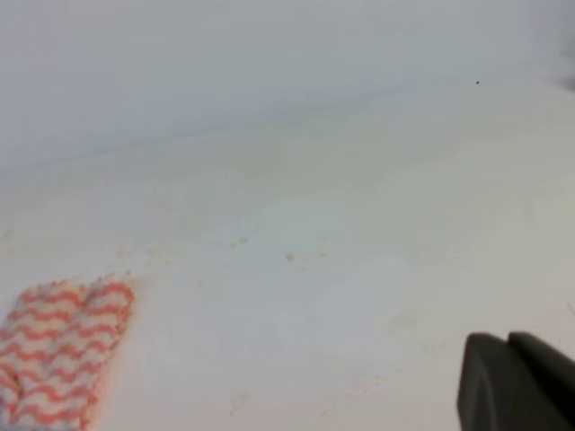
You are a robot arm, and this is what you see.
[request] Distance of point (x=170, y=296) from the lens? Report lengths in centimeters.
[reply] 36.7 cm
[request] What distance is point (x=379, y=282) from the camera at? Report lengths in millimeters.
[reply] 355 mm
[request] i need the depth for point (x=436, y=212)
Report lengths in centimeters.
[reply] 40.8 cm
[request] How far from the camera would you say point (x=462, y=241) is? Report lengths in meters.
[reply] 0.378 m
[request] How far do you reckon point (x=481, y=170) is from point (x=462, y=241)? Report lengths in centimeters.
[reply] 9.5 cm
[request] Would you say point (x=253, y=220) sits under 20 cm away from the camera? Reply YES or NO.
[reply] NO
